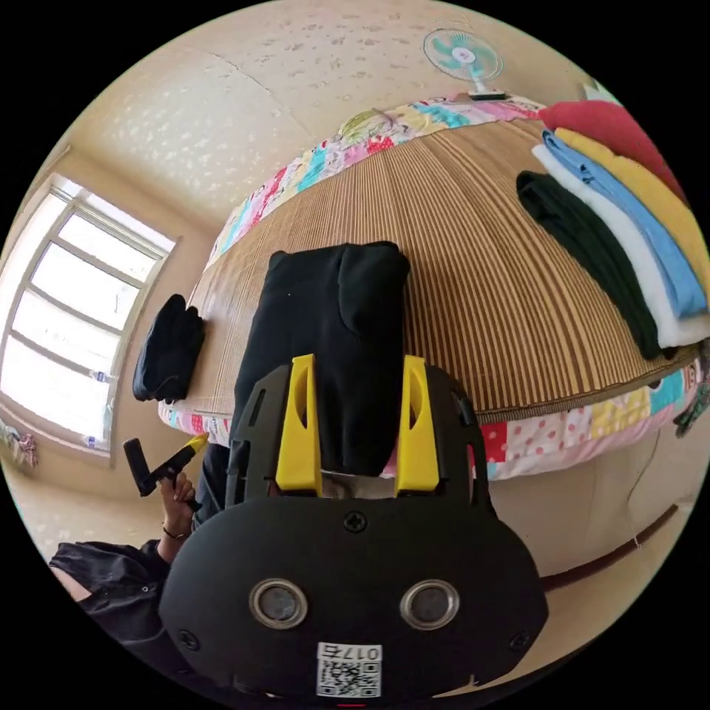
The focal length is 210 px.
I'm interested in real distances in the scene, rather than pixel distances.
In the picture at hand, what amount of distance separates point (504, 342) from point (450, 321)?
7.2cm

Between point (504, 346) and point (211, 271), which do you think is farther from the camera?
point (211, 271)

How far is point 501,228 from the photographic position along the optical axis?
0.241 metres

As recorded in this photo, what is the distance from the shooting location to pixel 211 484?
43.0cm

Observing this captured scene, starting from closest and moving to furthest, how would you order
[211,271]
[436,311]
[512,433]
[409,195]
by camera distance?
[512,433] < [436,311] < [409,195] < [211,271]

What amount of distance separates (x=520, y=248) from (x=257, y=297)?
1.991ft

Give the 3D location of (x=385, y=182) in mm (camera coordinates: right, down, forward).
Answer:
(79, -474, 422)

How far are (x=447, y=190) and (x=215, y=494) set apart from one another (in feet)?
2.955

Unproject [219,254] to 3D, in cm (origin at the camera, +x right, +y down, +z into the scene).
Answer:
(-84.5, -67.2, 102.7)

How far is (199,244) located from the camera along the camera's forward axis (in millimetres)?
1437

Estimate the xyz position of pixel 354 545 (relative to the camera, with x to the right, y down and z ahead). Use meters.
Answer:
(0.000, 0.045, 0.040)

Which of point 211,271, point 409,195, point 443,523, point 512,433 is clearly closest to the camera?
point 443,523

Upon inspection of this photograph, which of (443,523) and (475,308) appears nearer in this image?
(443,523)

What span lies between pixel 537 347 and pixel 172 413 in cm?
116.2

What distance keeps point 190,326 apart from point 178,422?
0.391 metres

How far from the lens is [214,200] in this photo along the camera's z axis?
47.74 inches

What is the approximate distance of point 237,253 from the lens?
31.81 inches

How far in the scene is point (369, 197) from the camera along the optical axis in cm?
43.1

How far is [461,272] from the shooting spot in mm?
257

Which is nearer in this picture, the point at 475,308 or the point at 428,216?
the point at 475,308

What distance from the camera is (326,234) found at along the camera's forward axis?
0.461 m

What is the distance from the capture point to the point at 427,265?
0.287m

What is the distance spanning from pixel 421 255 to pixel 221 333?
0.626 metres
